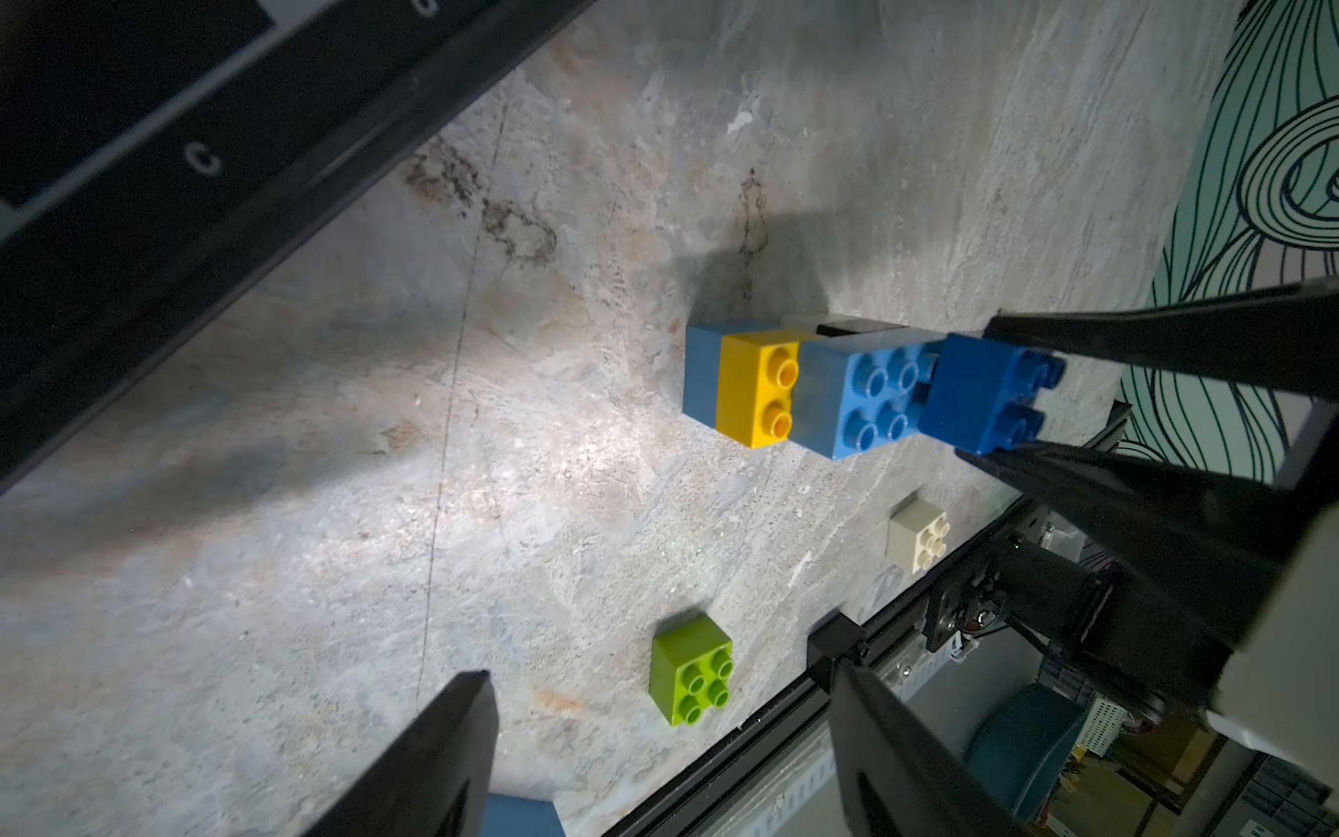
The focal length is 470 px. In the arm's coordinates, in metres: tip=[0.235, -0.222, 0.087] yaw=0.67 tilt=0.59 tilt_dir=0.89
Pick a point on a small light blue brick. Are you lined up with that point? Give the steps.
Small light blue brick: pixel (862, 385)
Where the gripper would land: (533, 516)
Offset right in the image ≈ 0.083 m
Offset up in the image ≈ 0.044 m
Image right, in the arm's axes = (cos(yaw), sin(yaw)) = (cos(0.67), sin(0.67)) = (0.784, 0.621)
Image up, in the arm's axes = (-sin(yaw), cos(yaw)) = (-0.621, 0.784)
Move = offset right · image right + offset up · image up = 0.083 · (0.784, 0.621) + 0.044 · (-0.621, 0.784) = (0.038, 0.086) m
Goal = tip + move = (0.235, -0.222) + (0.038, 0.086) = (0.273, -0.136) m
Distance to move = √(0.038² + 0.086²) = 0.094 m
Lined up (within 0.02 m)? 0.094 ≥ 0.02, so no
